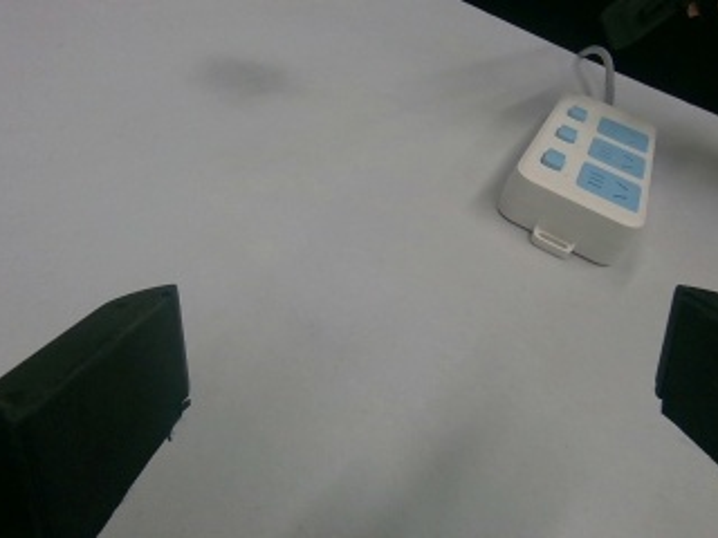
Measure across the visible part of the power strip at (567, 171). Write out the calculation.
Actual size ≈ 6.9 cm
Opposite edges: (526, 151), (644, 210)
Size in the image = sqrt((644 - 526)^2 + (210 - 151)^2) = 132 px
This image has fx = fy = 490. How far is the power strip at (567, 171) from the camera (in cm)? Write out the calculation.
Distance from the camera = focal length * actual size / size in the image = 490 * 6.9 / 132 = 25.6 cm
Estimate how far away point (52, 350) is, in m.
0.063
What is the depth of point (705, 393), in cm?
7.9
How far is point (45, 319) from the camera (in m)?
0.162
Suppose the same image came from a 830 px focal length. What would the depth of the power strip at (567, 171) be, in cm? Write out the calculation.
Distance from the camera = focal length * actual size / size in the image = 830 * 6.9 / 132 = 43.4 cm
